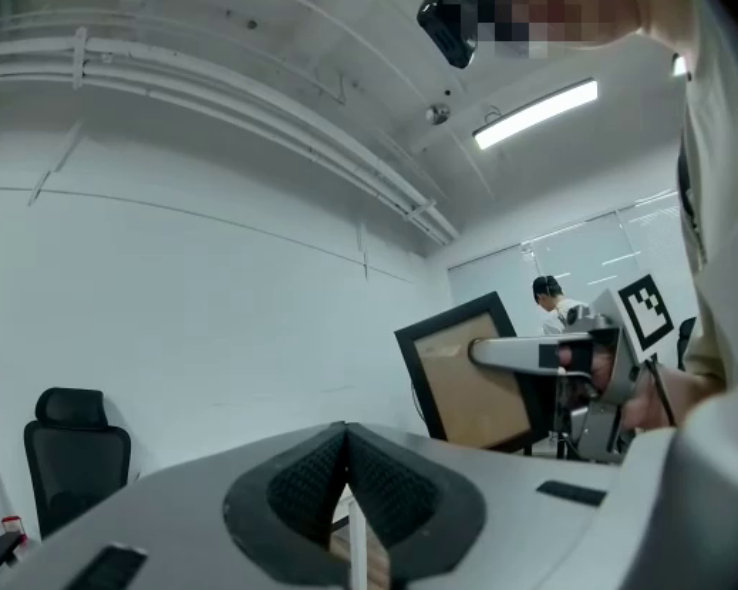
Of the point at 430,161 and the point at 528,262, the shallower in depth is the point at 528,262.
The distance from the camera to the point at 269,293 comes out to 120 cm.
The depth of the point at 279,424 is 100 cm.
